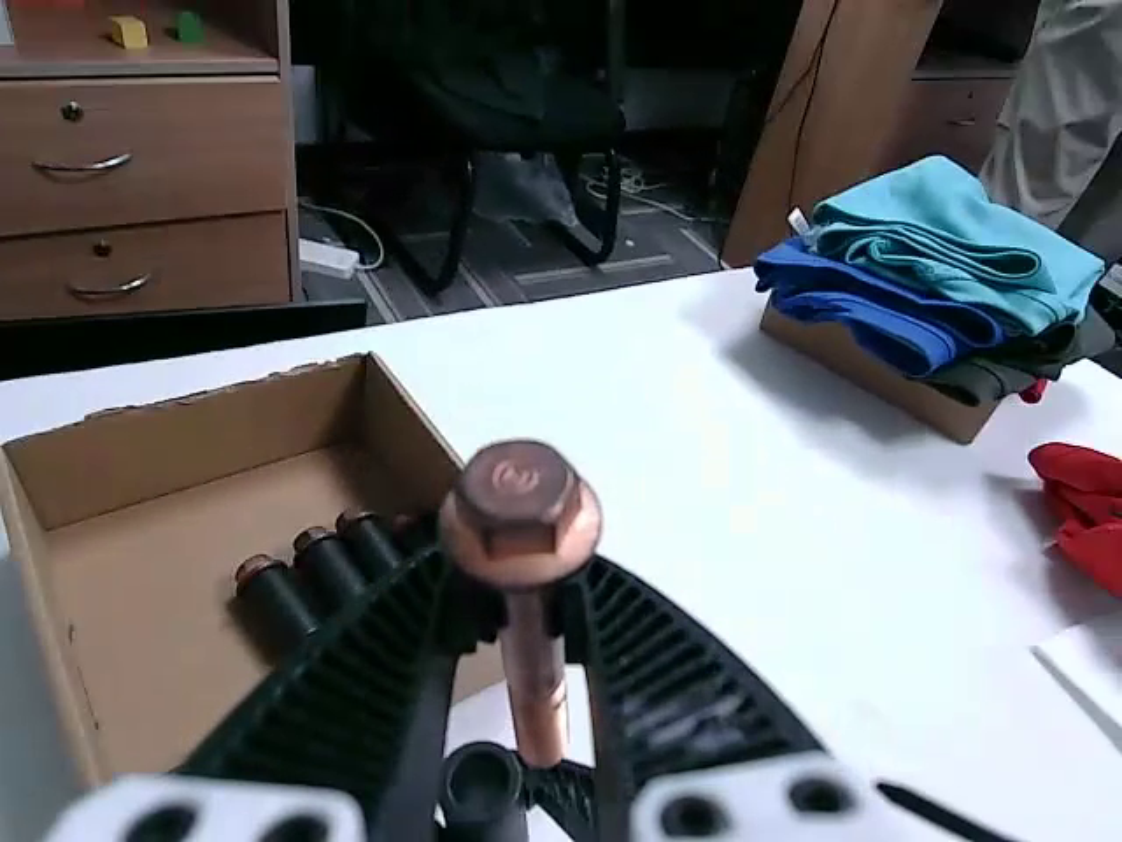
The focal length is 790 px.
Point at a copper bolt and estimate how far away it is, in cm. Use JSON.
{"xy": [519, 516], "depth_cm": 10.8}
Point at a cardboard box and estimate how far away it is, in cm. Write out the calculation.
Location: (828, 342)
Endpoints: (763, 316), (983, 425)
Size in pixels = √((983 − 763)² + (425 − 316)²) = 246 px
Real size ≈ 13.8 cm
Depth = focal length × real size / size in pixels = 790 × 13.8 / 246 = 44.3 cm
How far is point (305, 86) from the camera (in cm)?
155.4
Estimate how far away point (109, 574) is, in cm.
30.4
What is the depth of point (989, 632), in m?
0.359
